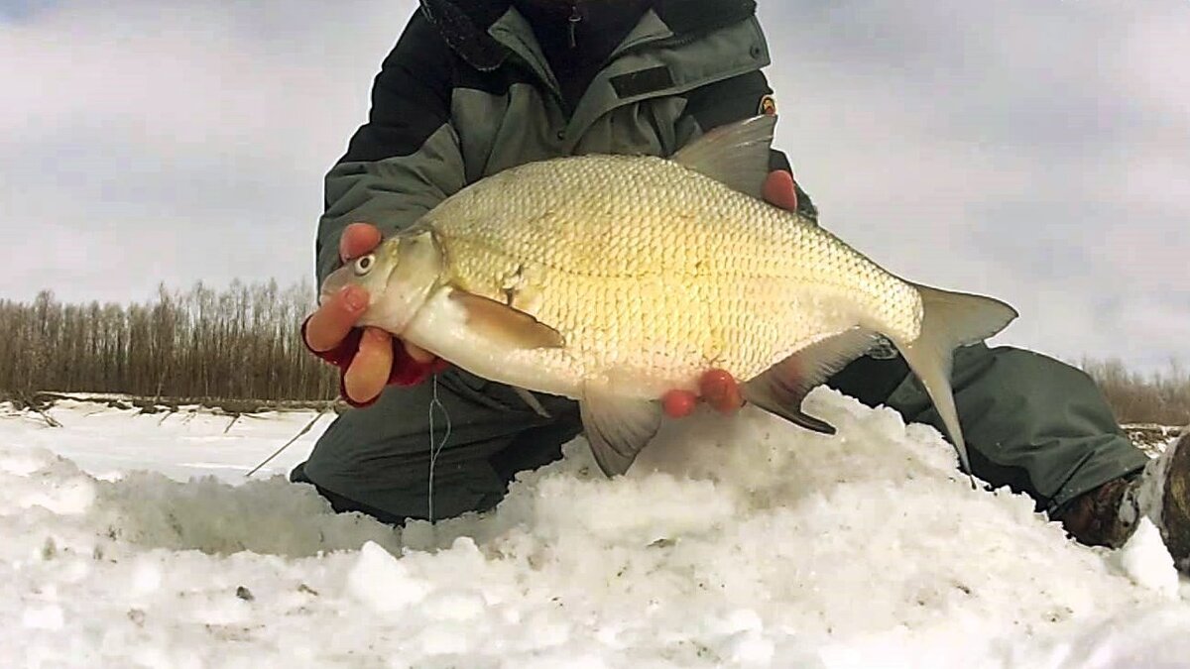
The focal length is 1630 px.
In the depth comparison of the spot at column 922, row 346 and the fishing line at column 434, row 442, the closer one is the spot at column 922, row 346.
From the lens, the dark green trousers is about 52.3 inches away.
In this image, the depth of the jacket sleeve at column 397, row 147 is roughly 53.8 inches.
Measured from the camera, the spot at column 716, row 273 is 39.5 inches away.
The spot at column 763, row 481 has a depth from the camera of 41.4 inches.
